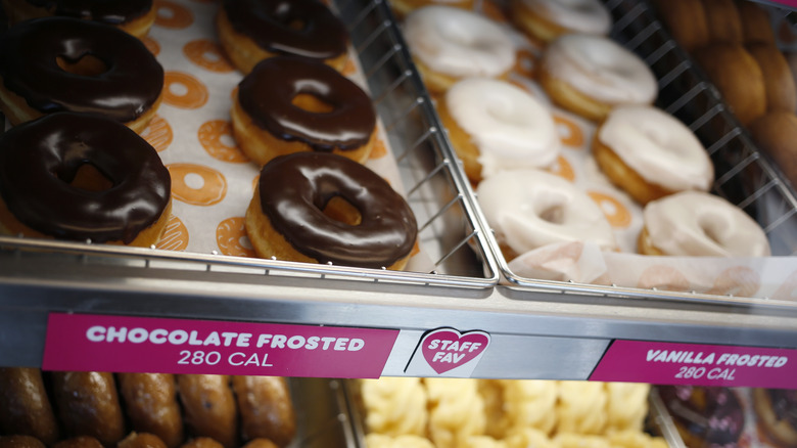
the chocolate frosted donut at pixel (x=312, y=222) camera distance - 535 millimeters
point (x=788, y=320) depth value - 549 millimeters
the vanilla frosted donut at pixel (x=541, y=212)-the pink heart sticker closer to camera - the pink heart sticker
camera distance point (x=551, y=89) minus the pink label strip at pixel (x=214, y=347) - 345 millimeters
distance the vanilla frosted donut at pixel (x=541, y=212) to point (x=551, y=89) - 169 millimeters
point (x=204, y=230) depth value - 565 millimeters
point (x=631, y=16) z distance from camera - 878 millimeters
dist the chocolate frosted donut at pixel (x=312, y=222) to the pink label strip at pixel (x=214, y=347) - 96 millimeters
